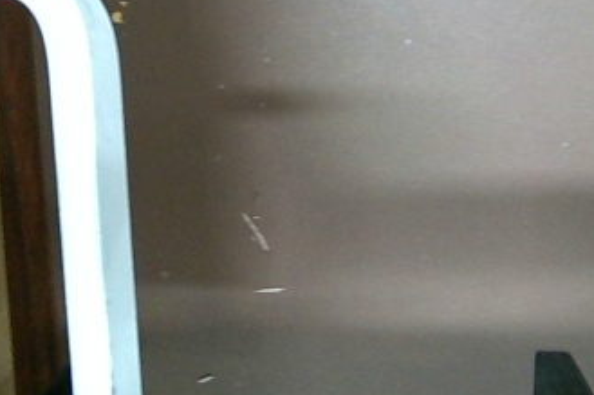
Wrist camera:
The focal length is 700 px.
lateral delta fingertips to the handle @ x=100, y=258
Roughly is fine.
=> 0.04 meters to the left.
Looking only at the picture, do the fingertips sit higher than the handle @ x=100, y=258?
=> No.
